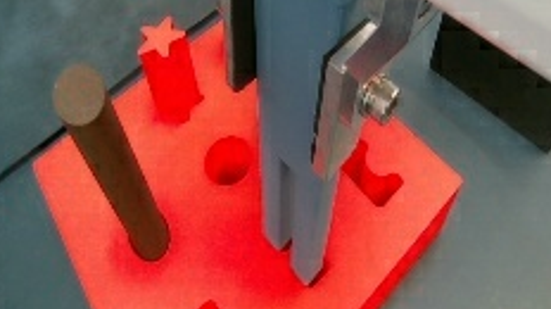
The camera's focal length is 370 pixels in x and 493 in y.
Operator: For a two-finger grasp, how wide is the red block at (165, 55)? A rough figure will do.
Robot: Roughly 3 cm.
